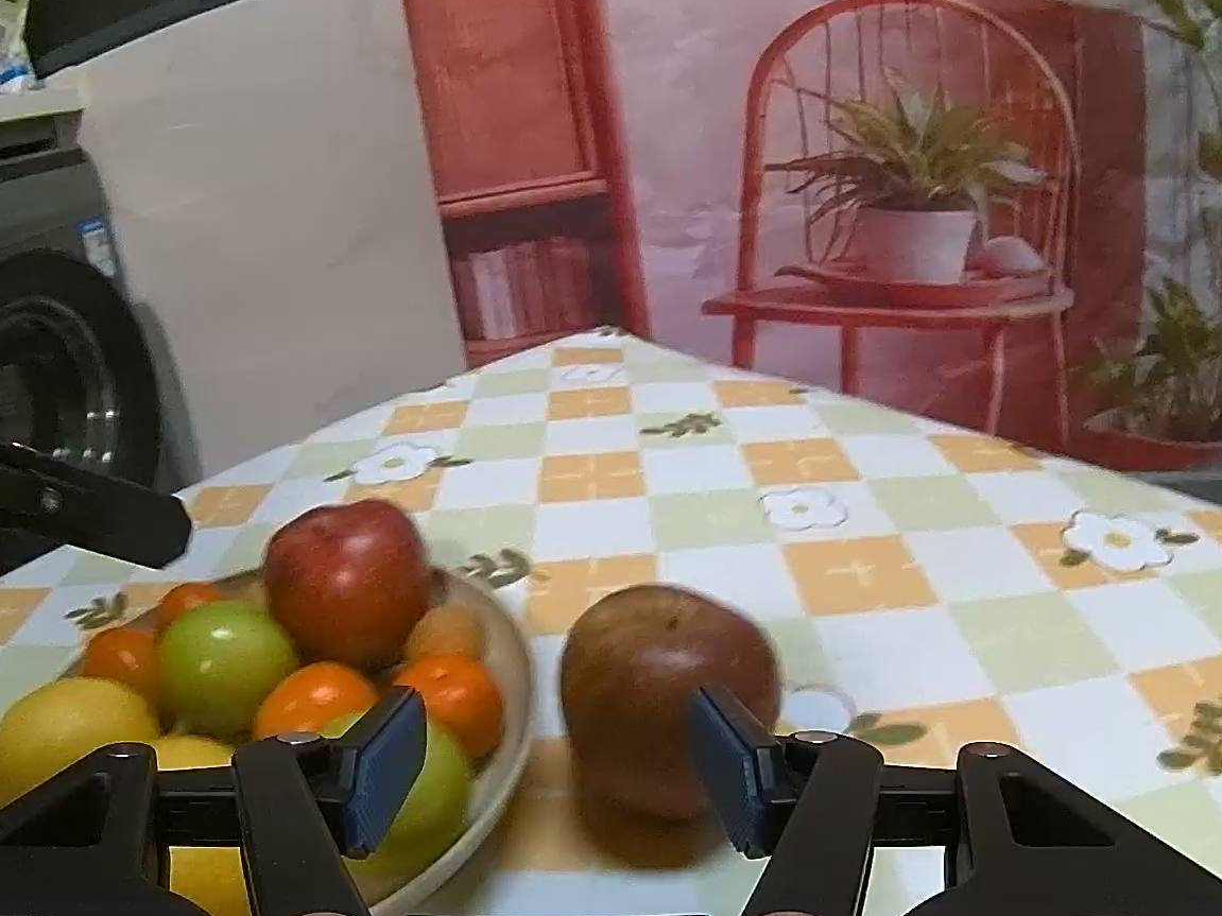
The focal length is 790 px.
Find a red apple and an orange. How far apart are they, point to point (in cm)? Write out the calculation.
Red apple: pixel (343, 570), depth ≈ 25.1 cm
Orange: pixel (462, 694), depth ≈ 22.8 cm
Gap across the image ≈ 5.4 cm
Depth gap = 25.1 − 22.8 = 2.3 cm
Straight-line distance = √(gap across the image² + depth gap²) = √(5.4² + 2.3²) = 5.9 cm
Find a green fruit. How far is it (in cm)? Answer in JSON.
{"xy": [225, 656], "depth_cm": 23.8}
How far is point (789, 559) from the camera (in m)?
0.322
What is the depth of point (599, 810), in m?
0.218
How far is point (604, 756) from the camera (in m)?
0.194
